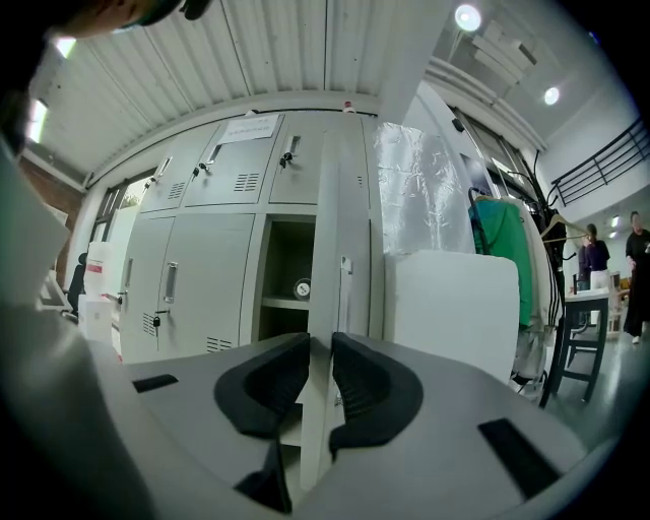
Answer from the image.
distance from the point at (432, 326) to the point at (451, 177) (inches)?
~25.4 inches
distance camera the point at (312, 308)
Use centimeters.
~11.0 centimeters
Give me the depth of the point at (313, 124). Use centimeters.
~44.7 centimeters
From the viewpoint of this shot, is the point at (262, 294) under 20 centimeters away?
No
